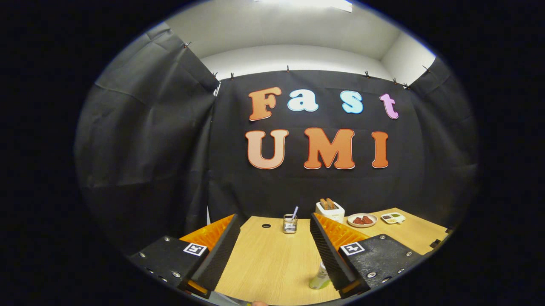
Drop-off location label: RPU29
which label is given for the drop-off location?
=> RPU29
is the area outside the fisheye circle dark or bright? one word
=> Dark
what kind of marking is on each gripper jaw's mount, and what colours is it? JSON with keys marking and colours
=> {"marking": "square fiducial-style tag", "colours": ["black", "white"]}
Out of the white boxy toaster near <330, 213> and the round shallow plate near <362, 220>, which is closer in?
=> white boxy toaster
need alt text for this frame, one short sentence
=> Fisheye view of a two-jaw gripper over a wooden table, with colourful letters spelling "Fast UMI" on a black cloth backdrop.
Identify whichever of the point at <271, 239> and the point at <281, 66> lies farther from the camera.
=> point at <281, 66>
